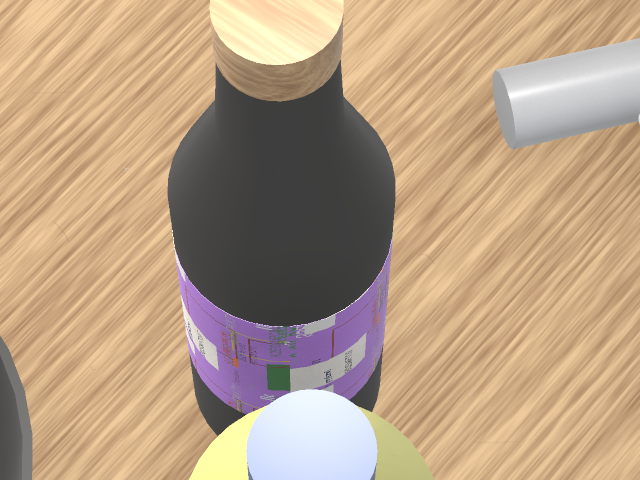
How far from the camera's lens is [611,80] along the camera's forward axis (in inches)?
27.96

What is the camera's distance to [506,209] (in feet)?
2.360

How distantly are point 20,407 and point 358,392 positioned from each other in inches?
3.96

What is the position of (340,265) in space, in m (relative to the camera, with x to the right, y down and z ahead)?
(0.005, 0.007, 0.555)

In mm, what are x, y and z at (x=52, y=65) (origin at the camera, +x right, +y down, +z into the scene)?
(-91, -60, 741)

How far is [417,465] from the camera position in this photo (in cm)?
54.5

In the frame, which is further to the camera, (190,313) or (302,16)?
(190,313)

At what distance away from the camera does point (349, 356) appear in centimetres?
61.5

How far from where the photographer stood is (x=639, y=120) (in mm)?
719

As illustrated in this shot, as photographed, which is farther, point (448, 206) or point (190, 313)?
point (448, 206)

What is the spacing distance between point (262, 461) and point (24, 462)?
0.157 m

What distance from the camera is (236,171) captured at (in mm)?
530

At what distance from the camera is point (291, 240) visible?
54.3cm

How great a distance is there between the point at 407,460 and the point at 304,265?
0.056 m

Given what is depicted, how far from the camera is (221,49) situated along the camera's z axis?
0.485 meters

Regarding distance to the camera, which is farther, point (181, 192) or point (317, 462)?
point (181, 192)

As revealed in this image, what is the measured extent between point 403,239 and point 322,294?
0.155 m
